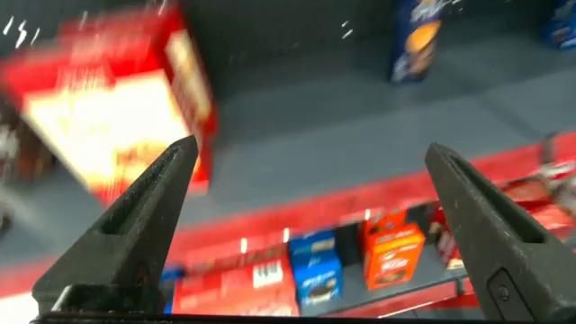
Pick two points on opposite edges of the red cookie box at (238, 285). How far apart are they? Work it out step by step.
Physical size ~ 23.5 cm
Edge pixels: (176, 285), (293, 285)
Size in the image = 293 - 176 = 117 px
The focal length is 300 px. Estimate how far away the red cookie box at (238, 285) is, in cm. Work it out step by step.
Depth = focal length * physical size / size in the image = 300 * 23.5 / 117 = 60.3 cm
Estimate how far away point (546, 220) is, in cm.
62.6
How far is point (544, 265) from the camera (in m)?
0.070
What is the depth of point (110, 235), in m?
0.075
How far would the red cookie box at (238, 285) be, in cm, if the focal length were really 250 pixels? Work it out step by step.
Depth = focal length * physical size / size in the image = 250 * 23.5 / 117 = 50.2 cm
